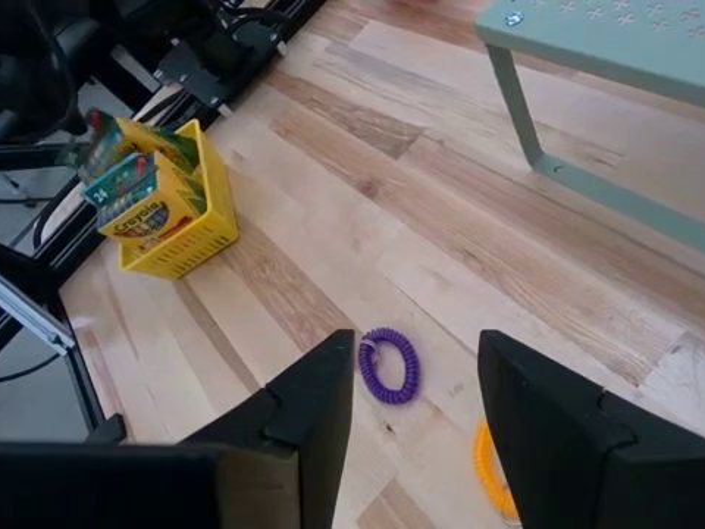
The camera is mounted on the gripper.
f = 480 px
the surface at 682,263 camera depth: 11.0 inches
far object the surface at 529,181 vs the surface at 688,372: The surface at 529,181
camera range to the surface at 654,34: 7.9 inches
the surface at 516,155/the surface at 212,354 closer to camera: The surface at 516,155
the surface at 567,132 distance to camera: 14.2 inches
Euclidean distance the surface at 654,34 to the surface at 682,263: 5.7 inches
